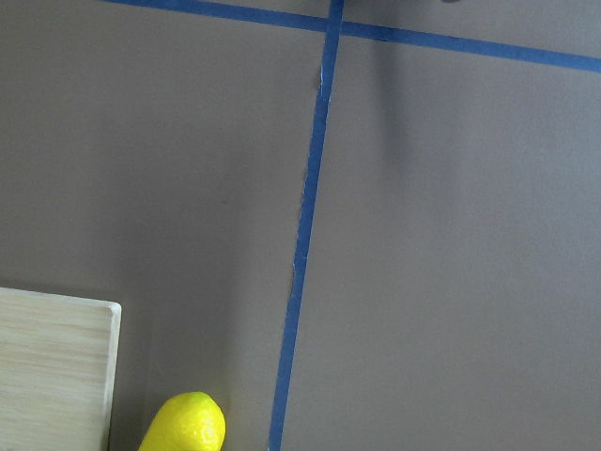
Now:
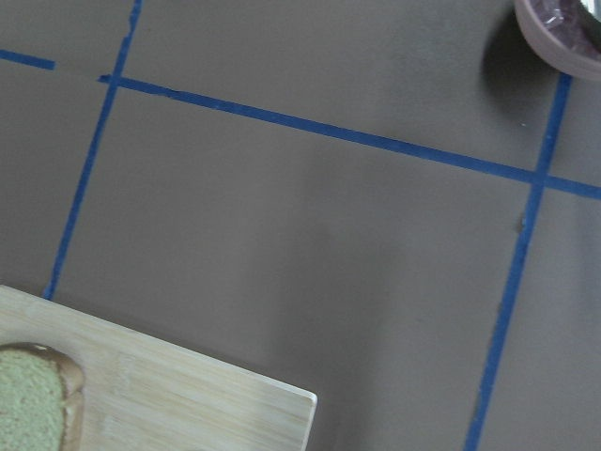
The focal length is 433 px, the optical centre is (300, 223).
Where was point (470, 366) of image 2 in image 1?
[283, 242]
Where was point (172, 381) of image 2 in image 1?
out of view
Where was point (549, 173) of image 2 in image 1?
[343, 18]
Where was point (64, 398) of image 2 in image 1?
out of view
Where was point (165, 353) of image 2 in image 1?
out of view
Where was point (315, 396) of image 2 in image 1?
[116, 304]
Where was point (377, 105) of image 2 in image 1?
out of view
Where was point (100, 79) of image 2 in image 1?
out of view
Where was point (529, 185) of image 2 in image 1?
[323, 34]
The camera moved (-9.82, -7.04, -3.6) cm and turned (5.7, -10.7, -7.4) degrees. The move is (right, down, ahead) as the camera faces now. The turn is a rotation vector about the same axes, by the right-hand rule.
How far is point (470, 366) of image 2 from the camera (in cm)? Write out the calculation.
Same point in image 1: (283, 242)
Lens distortion: small
Without the rotation = (283, 242) rotated by (-5.7, 10.7, 7.4) degrees = (359, 289)
Parallax in x = 359 − 470 = -111 px
Pixels from centre = 359 − 300 = 59 px
Depth = (focal length × move right − pixels from centre × move ahead) ÷ parallax = (433 × (-9.82) − 59 × (-3.6)) ÷ (-111) = (-4252.06 − (-212.4)) ÷ (-111) = -4039.66 ÷ (-111) = 36.4 cm
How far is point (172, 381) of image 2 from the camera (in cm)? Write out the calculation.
Same point in image 1: out of view, so can't triangulate
Depth by eye ≈ 39.3 cm
